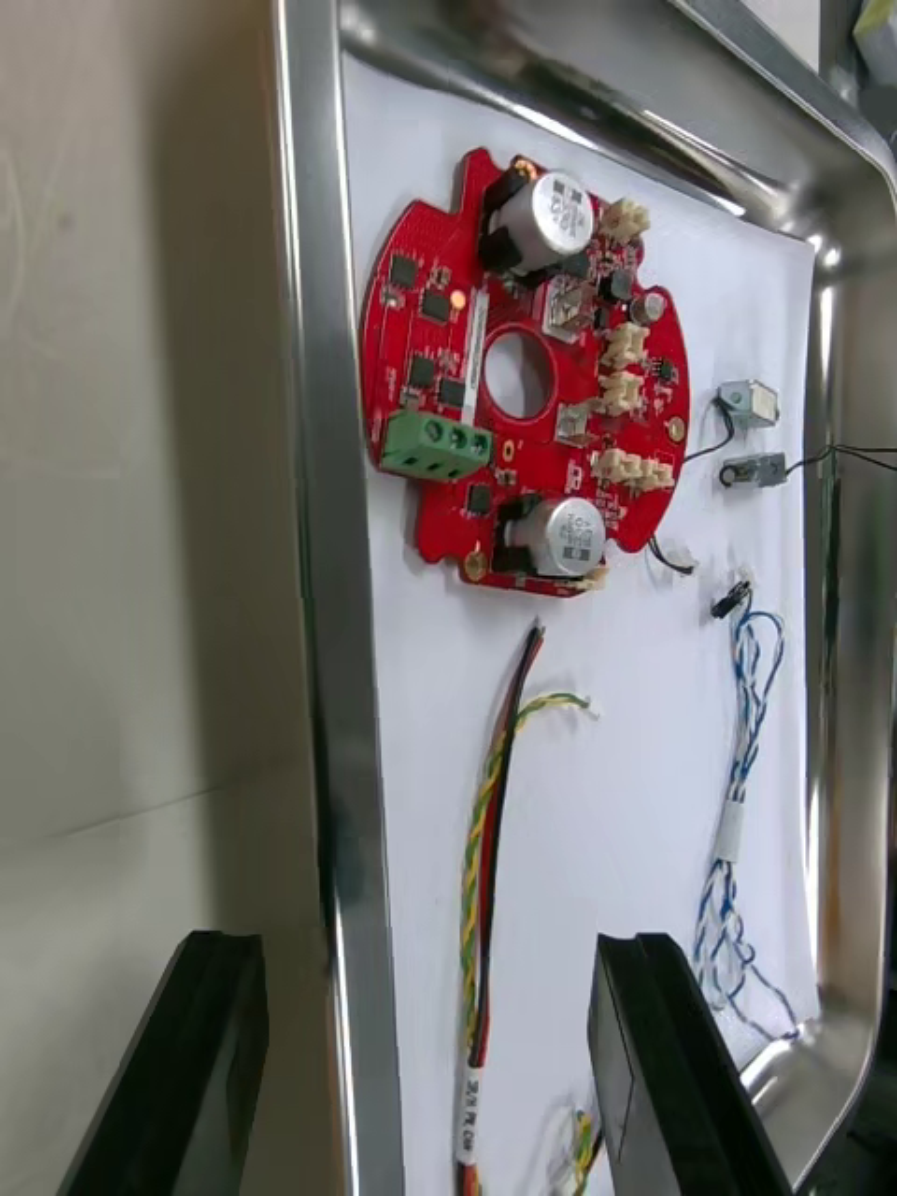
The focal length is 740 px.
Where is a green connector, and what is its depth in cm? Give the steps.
Position in the image: (425, 445)
Edge pixels: (431, 479), (444, 416)
Size in pixels = sqrt((444 - 431)^2 + (479 - 416)^2) = 64 px
Real size: about 1.3 cm
Distance = focal length * real size / size in pixels = 740 * 1.3 / 64 = 15.0 cm
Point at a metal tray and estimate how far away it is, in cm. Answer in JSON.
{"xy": [714, 101], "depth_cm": 18.8}
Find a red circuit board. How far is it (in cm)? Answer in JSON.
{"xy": [393, 326], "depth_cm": 14.5}
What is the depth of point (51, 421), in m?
0.107
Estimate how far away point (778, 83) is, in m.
0.185
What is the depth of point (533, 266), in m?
0.161
